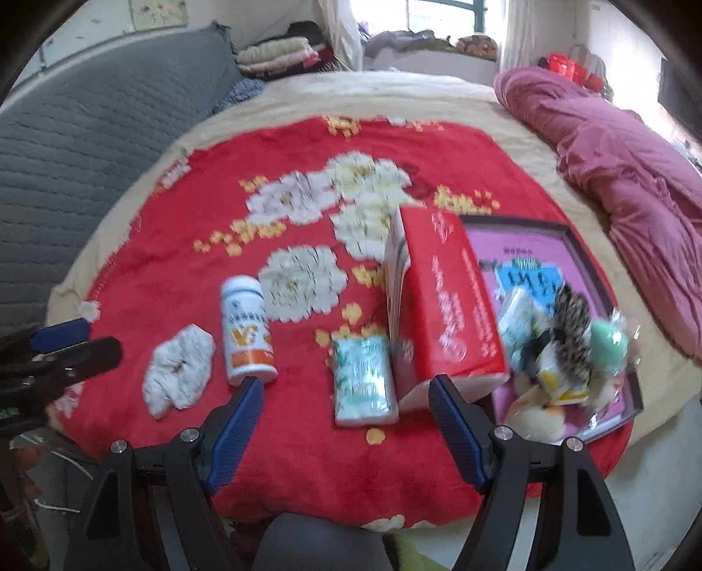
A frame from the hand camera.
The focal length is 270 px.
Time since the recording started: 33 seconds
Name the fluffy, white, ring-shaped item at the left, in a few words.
A white scrunchie
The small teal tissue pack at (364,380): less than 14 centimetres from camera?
no
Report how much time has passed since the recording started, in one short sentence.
33 seconds have passed since the recording started.
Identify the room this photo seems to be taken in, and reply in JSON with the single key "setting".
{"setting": "bedroom"}
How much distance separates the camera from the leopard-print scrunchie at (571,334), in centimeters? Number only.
15.8
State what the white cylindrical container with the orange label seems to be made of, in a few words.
Plastic
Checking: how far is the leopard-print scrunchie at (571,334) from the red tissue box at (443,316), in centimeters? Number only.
11.2
